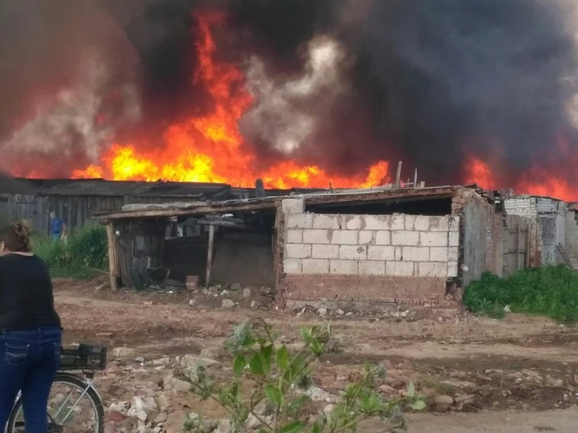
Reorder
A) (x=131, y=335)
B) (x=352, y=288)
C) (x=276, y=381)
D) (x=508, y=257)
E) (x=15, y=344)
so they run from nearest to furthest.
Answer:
(x=276, y=381), (x=15, y=344), (x=131, y=335), (x=352, y=288), (x=508, y=257)

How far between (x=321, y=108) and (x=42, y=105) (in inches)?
477

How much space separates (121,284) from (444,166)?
23.4m

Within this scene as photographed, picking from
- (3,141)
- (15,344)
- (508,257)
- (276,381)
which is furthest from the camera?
(3,141)

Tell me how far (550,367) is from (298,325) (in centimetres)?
536

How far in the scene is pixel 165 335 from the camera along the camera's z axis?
14.6 meters

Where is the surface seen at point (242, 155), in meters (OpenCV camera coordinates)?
(-2.08, -2.73, 42.44)

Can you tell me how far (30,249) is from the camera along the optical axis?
5617 millimetres

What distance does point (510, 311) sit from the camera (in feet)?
57.9

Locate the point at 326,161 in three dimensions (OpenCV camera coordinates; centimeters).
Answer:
(170, -247, 4241)

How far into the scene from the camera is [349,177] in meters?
42.3

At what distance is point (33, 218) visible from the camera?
3463 cm

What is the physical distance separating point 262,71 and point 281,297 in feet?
83.4

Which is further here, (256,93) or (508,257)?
(256,93)

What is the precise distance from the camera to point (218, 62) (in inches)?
1634

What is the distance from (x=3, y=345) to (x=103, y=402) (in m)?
2.64

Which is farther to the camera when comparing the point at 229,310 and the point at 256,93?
the point at 256,93

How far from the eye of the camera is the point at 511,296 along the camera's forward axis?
59.9ft

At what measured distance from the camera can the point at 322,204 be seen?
60.4 ft

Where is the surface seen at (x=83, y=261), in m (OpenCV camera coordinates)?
(-4.99, 1.09, 23.12)

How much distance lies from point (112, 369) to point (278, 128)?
110ft

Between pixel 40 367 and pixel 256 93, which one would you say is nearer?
pixel 40 367

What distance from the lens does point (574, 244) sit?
2743 centimetres
